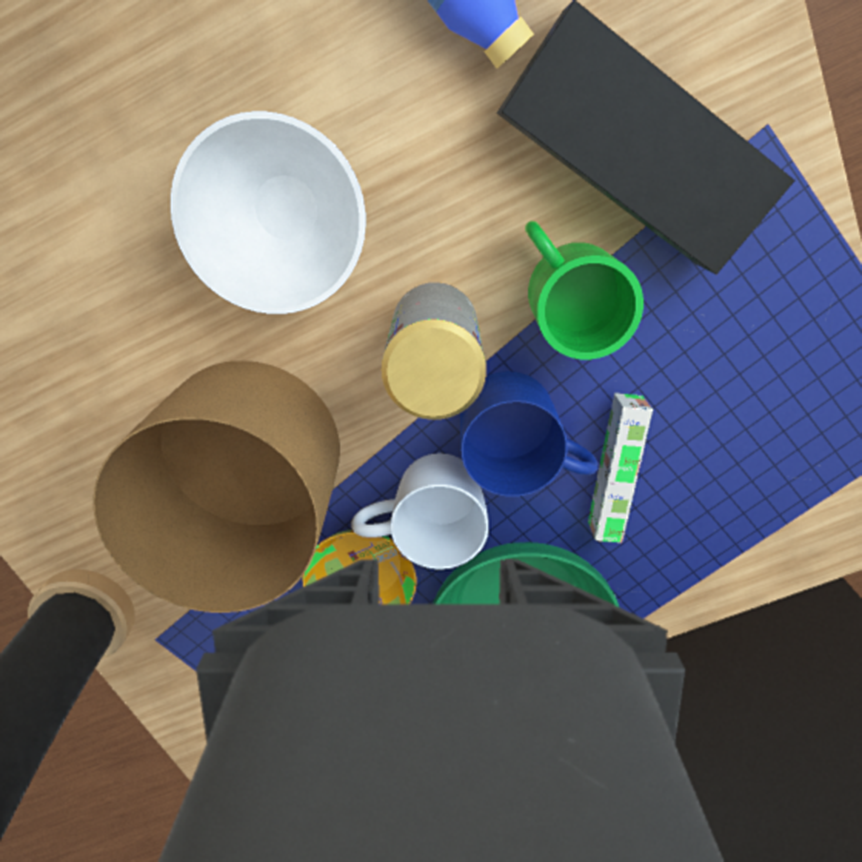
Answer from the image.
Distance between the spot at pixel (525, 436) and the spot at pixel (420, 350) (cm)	18.0
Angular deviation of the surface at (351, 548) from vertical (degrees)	90
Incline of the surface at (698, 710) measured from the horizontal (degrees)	90
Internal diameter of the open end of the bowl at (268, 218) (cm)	12.0
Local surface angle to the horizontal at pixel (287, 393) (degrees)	89
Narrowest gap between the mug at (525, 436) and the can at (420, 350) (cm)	2.5
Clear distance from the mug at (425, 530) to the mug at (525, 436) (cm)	1.1
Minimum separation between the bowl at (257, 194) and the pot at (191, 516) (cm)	5.7
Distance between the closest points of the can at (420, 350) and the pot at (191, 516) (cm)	7.8
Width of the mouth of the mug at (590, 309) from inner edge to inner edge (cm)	6.2
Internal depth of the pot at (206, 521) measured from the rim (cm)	11.8
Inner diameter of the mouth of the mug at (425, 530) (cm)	7.3
